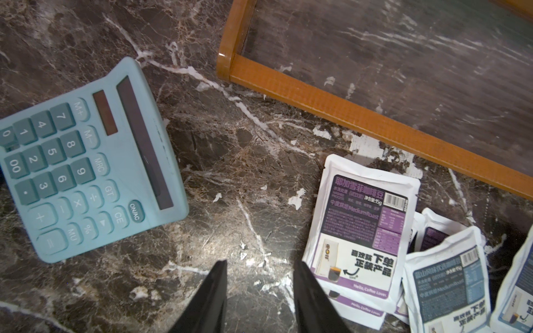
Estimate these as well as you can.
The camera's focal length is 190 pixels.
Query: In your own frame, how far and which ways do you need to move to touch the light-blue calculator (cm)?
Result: left by 13.9, up by 2.5, forward by 7.1
